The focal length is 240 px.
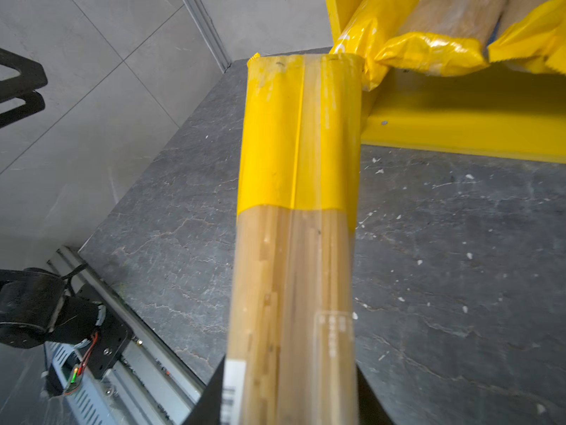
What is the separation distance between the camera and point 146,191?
602 mm

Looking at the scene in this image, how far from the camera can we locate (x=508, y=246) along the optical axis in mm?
248

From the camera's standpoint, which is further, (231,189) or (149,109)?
(149,109)

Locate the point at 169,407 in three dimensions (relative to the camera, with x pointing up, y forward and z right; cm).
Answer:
(-23.2, 30.7, -14.4)

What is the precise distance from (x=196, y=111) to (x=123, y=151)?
22.9 cm

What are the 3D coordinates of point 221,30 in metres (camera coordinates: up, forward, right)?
(0.557, 0.782, -0.200)

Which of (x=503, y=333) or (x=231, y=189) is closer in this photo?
(x=503, y=333)

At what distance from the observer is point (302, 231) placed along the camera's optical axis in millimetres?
77

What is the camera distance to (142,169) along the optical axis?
74.0 cm

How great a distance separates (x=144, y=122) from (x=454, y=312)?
0.832 m

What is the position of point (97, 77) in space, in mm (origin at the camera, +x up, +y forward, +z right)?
(319, 612, -465)

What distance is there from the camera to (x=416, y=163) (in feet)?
1.115

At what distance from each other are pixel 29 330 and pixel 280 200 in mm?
445

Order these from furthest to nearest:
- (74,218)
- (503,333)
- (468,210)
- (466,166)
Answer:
1. (74,218)
2. (466,166)
3. (468,210)
4. (503,333)

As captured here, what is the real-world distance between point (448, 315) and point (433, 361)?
45 mm

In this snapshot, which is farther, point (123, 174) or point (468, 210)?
point (123, 174)

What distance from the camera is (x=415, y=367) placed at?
0.753ft

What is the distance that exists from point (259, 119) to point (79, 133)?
0.739 metres

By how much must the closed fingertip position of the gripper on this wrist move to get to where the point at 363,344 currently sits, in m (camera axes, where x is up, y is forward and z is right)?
(-0.084, 0.162, 0.086)

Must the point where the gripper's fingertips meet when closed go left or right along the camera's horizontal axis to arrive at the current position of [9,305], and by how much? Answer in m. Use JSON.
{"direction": "left", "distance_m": 0.351}

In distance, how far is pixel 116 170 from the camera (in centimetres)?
69.0

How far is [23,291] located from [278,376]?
441 millimetres

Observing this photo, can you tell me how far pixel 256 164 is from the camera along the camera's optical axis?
0.084 m

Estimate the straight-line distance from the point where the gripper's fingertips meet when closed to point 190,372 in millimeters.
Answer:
298

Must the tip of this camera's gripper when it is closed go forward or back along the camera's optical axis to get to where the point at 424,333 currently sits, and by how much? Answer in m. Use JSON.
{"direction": "forward", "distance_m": 0.146}

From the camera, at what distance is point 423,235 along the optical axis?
288 mm

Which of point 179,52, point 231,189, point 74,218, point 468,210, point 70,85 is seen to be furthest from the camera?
point 179,52
